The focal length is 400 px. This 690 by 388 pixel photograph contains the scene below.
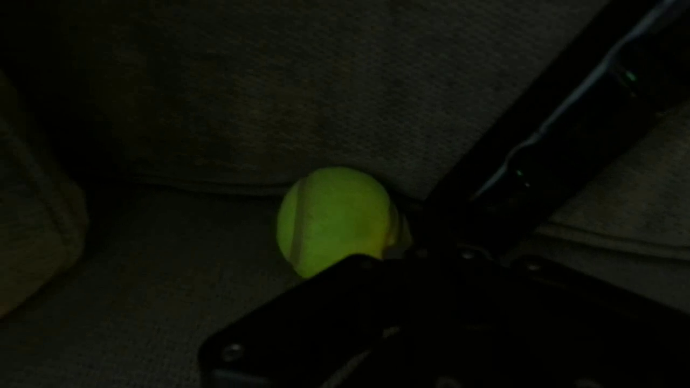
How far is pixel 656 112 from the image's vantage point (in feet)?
0.504

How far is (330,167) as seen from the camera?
7.80 inches

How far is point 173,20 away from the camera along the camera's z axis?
17.7cm

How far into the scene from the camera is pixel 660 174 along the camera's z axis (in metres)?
0.184

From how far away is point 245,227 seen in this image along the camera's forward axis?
8.96 inches

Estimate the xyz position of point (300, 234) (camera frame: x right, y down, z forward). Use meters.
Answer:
(-0.021, 0.018, 0.180)

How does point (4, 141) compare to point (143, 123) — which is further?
point (143, 123)

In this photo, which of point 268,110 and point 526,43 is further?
point 268,110

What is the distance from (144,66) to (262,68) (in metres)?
0.058

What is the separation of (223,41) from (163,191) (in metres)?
0.111

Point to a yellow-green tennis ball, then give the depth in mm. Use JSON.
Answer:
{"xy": [337, 215], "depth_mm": 179}

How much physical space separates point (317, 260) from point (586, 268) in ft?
0.461

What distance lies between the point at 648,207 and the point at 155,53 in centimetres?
24.7

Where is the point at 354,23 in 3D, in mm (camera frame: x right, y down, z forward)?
(3, -74, 169)

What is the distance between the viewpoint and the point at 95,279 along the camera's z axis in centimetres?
19.8

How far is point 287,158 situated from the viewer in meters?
0.208

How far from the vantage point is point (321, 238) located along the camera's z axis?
17.8 cm

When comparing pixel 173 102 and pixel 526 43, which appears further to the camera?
pixel 173 102
